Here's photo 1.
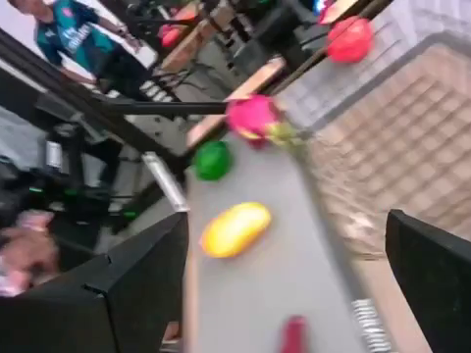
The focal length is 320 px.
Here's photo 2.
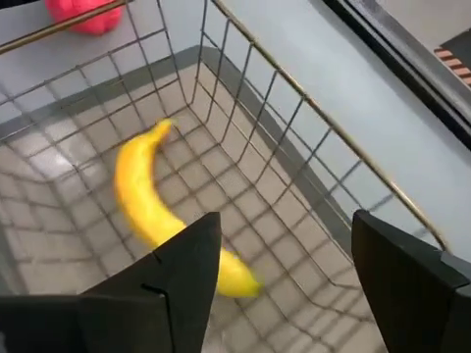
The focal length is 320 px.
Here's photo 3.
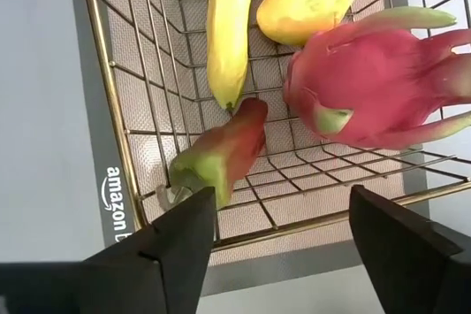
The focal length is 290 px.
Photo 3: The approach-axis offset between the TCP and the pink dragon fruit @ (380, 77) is 6.4 cm.
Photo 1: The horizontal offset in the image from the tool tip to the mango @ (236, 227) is 4.6 cm left.
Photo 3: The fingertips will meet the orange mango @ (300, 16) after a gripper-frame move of 2.0 cm right, 7.6 cm up and 14.1 cm forward.
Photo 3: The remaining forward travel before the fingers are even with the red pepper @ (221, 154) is 3.9 cm.
